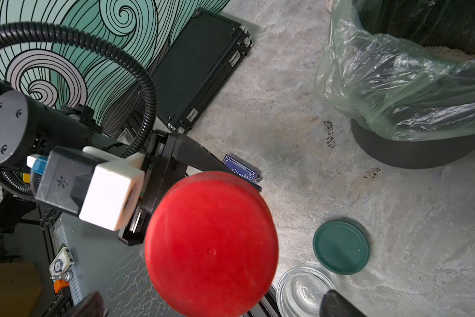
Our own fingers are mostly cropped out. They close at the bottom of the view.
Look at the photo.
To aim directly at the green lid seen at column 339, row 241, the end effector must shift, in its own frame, down.
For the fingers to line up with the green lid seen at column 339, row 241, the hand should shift 21.8 centimetres to the right.
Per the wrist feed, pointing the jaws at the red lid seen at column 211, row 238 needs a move up.
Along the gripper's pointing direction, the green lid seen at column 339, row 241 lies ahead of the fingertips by 22.3 centimetres.
